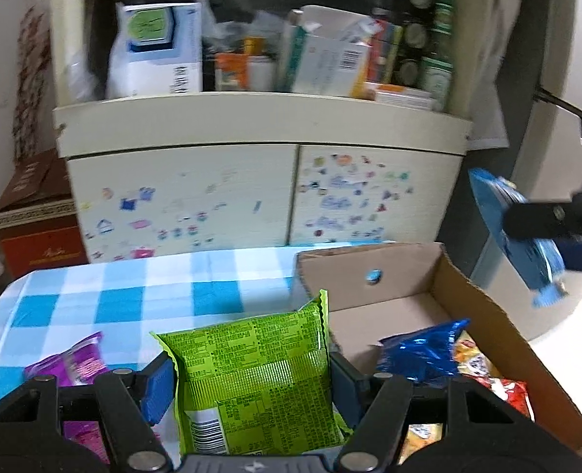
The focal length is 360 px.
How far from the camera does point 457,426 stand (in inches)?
2.54

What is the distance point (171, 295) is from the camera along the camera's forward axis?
1.237 ft

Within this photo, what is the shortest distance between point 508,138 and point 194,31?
1.540ft

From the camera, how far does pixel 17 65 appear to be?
0.57 m

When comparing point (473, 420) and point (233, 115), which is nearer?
point (473, 420)

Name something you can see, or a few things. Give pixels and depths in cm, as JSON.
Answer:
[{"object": "cardboard box", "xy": [483, 299], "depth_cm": 33.9}, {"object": "green packet", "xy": [255, 386], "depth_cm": 12.6}, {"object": "checked desk", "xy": [110, 299], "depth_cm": 35.9}]

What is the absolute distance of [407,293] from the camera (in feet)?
1.32

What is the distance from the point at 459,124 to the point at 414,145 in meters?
0.09

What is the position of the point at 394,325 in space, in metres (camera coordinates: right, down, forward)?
(0.111, 0.092, 0.363)

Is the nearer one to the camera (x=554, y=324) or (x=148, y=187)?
(x=148, y=187)

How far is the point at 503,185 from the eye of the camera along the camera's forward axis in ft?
0.53

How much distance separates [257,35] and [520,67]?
0.39m

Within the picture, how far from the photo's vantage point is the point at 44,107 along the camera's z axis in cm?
64.2

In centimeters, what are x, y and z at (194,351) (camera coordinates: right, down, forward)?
(-3.5, 4.2, 12.5)

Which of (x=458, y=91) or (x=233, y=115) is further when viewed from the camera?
(x=458, y=91)

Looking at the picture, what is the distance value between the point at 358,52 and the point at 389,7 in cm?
15.5

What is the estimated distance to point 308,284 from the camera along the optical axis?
1.099 feet

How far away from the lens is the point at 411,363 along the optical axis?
0.26 metres
